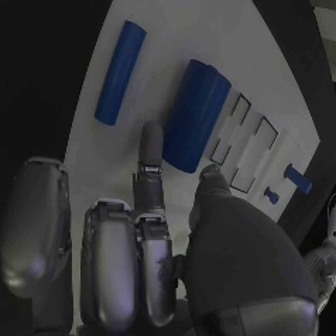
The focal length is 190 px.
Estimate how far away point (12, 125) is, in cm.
9.3
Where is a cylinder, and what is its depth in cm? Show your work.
Location: (193, 113)
Edge pixels: (171, 108), (213, 125)
Size in the image = √((213 - 171)² + (125 - 108)²) = 45 px
Physical size ≈ 3.0 cm
Distance from the camera = focal length × physical size / size in the image = 190 × 3.0 / 45 = 12.7 cm
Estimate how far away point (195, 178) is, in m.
0.186
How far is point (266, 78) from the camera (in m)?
0.171
